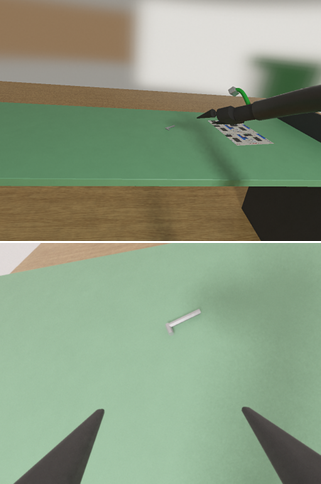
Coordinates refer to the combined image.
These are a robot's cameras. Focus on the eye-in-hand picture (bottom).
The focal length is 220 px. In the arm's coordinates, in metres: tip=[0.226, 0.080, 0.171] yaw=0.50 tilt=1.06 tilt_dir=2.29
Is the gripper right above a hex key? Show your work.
Hex key: pixel (180, 320)
Where the gripper would land if lowered straight down: (210, 459)
Error right in the image ≈ -0.017 m
Error up in the image ≈ 0.222 m
Image right, in the arm's axes = (cos(yaw), sin(yaw)) = (cos(0.50), sin(0.50)) = (0.878, 0.479)
Image up, in the arm's axes = (-sin(yaw), cos(yaw)) = (-0.479, 0.878)
Move = error right × image right + error up × image up = -0.017 × (0.878, 0.479) + 0.222 × (-0.479, 0.878) = (-0.121, 0.187) m
New position = tip + move = (0.226, 0.080) + (-0.121, 0.187) = (0.105, 0.267) m
Length of the move = √((-0.121)² + 0.187²) = 0.223 m
Lined up (within 0.02 m)? 0.223 ≥ 0.02, so no
